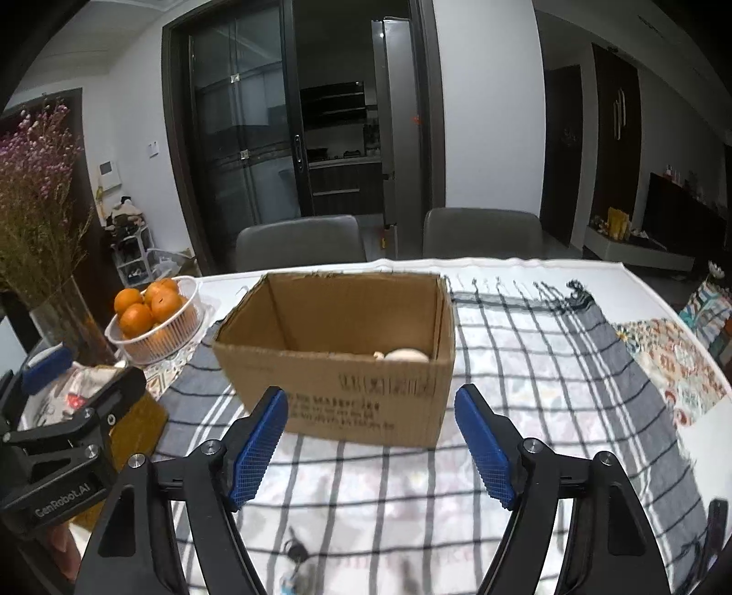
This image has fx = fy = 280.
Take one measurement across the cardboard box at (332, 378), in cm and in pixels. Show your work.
Actual span ≈ 20.0 cm
Edge pixels: (330, 439), (336, 274)
Span in the image = √((336 - 330)² + (439 - 274)²) = 165 px
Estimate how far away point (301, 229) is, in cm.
71.0
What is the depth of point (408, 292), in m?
0.341
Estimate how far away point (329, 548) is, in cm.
20.7
